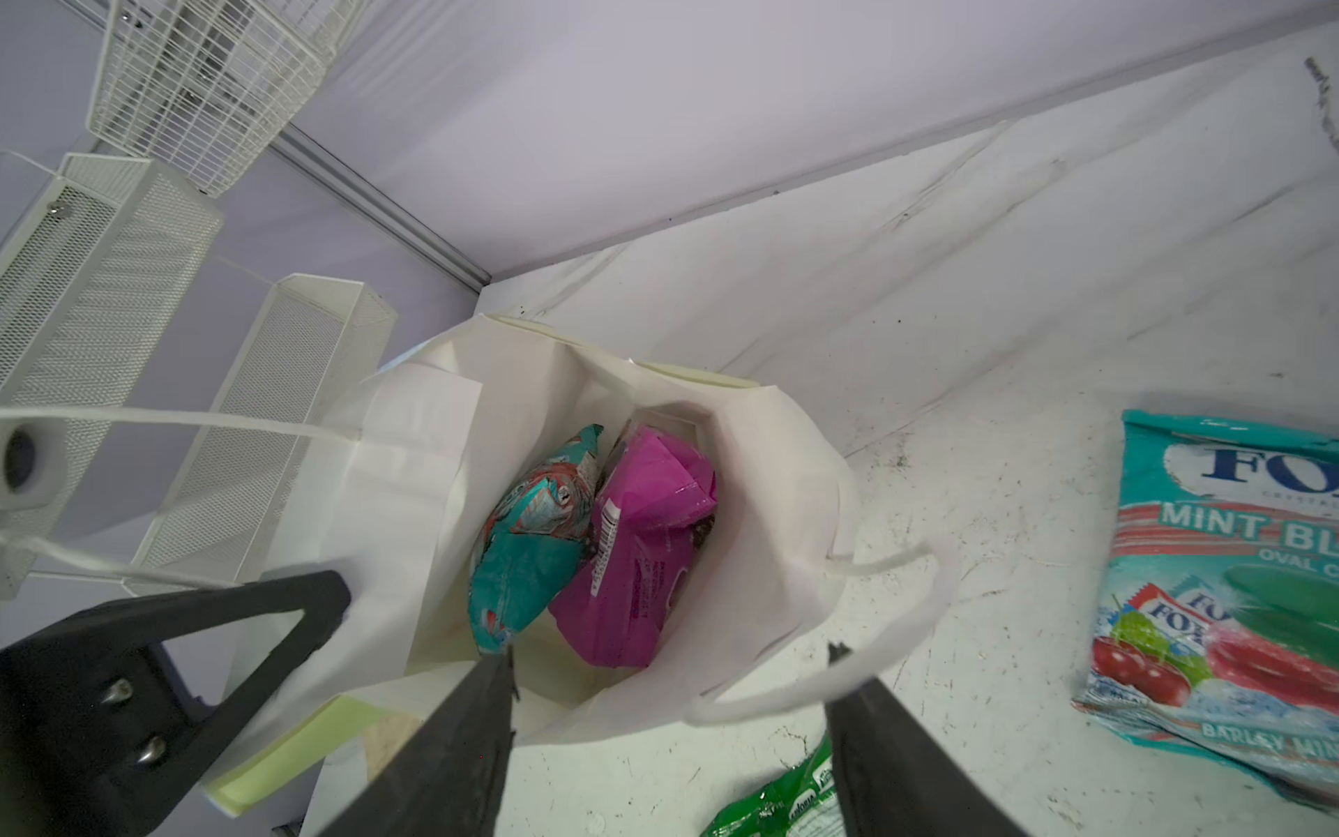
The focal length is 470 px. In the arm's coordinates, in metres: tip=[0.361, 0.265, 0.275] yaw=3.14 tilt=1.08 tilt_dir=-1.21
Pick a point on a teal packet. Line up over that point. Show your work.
Teal packet: pixel (1215, 635)
Spot straight below the gripper: (904, 685)
Error right in the picture ≈ 0.134 m
Error up in the picture ≈ 0.017 m
Picture right, in the arm's axes = (cos(yaw), sin(yaw)) = (cos(3.14), sin(3.14)) = (-1.000, 0.002)
Picture up, in the arm's axes = (-sin(yaw), cos(yaw)) = (-0.002, -1.000)
Move = error right × picture right + error up × picture up = 0.134 × (-1.000, 0.002) + 0.017 × (-0.002, -1.000) = (-0.134, -0.017) m
New position = tip + move = (0.361, 0.265) + (-0.134, -0.017) = (0.227, 0.248) m
Distance to move = √((-0.134)² + (-0.017)²) = 0.135 m
Lined up to begin with (within 0.02 m)? 0.135 ≥ 0.02, so no
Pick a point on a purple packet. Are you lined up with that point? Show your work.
Purple packet: pixel (657, 492)
Spot straight below the gripper: (904, 685)
Error right in the picture ≈ -0.083 m
Error up in the picture ≈ 0.087 m
Picture right, in the arm's axes = (cos(yaw), sin(yaw)) = (cos(3.14), sin(3.14)) = (-1.000, 0.002)
Picture up, in the arm's axes = (-sin(yaw), cos(yaw)) = (-0.002, -1.000)
Move = error right × picture right + error up × picture up = -0.083 × (-1.000, 0.002) + 0.087 × (-0.002, -1.000) = (0.083, -0.087) m
New position = tip + move = (0.361, 0.265) + (0.083, -0.087) = (0.444, 0.178) m
Distance to move = √(0.083² + (-0.087)²) = 0.120 m
Lined up (within 0.02 m)? 0.120 ≥ 0.02, so no
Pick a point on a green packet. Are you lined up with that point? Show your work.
Green packet: pixel (792, 809)
Spot straight below the gripper: (904, 685)
Error right in the picture ≈ -0.070 m
Error up in the picture ≈ -0.059 m
Picture right, in the arm's axes = (cos(yaw), sin(yaw)) = (cos(3.14), sin(3.14)) = (-1.000, 0.002)
Picture up, in the arm's axes = (-sin(yaw), cos(yaw)) = (-0.002, -1.000)
Move = error right × picture right + error up × picture up = -0.070 × (-1.000, 0.002) + (-0.059) × (-0.002, -1.000) = (0.070, 0.059) m
New position = tip + move = (0.361, 0.265) + (0.070, 0.059) = (0.431, 0.324) m
Distance to move = √(0.070² + 0.059²) = 0.092 m
Lined up (within 0.02 m)? 0.092 ≥ 0.02, so no
